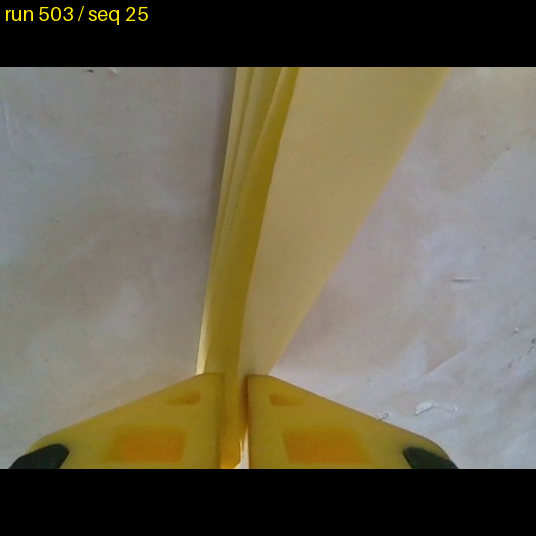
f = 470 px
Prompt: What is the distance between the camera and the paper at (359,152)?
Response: 9.0 centimeters.

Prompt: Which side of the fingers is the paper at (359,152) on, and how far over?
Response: Right 2.4 centimeters.

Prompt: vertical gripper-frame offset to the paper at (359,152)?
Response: Up 4.5 centimeters.

